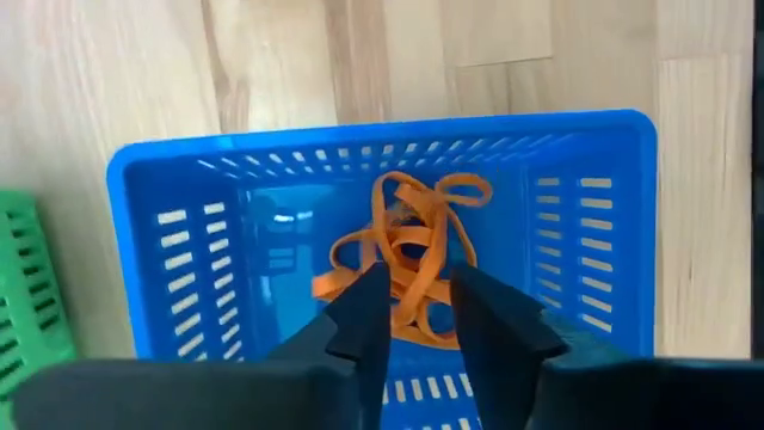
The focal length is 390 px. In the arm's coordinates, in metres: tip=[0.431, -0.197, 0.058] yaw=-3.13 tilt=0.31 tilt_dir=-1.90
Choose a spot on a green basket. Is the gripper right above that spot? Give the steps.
Green basket: at (36, 336)
Where the gripper would land: (402, 264)
Gap right in the image ≈ -0.133 m
Gap up in the image ≈ -0.023 m
Image right, in the arm's axes = (cos(yaw), sin(yaw)) = (cos(-3.13), sin(-3.13)) = (-1.000, -0.012)
Image up, in the arm's axes = (-sin(yaw), cos(yaw)) = (0.012, -1.000)
Move = gap right · image right + gap up · image up = -0.133 · (-1.000, -0.012) + (-0.023) · (0.012, -1.000) = (0.133, 0.025) m
New position = tip + move = (0.431, -0.197) + (0.133, 0.025) = (0.564, -0.172) m
Distance to move = √(0.133² + 0.025²) = 0.135 m
Lined up (within 0.02 m)? 0.135 ≥ 0.02, so no
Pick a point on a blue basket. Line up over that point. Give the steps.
Blue basket: at (236, 203)
Where the gripper would land: (402, 264)
Gap right in the image ≈ -0.065 m
Gap up in the image ≈ 0.023 m
Image right, in the arm's axes = (cos(yaw), sin(yaw)) = (cos(-3.13), sin(-3.13)) = (-1.000, -0.012)
Image up, in the arm's axes = (-sin(yaw), cos(yaw)) = (0.012, -1.000)
Move = gap right · image right + gap up · image up = -0.065 · (-1.000, -0.012) + 0.023 · (0.012, -1.000) = (0.065, -0.022) m
New position = tip + move = (0.431, -0.197) + (0.065, -0.022) = (0.496, -0.219) m
Distance to move = √(0.065² + (-0.022)²) = 0.069 m
Lined up already (within 0.02 m)? 0.069 ≥ 0.02, so no
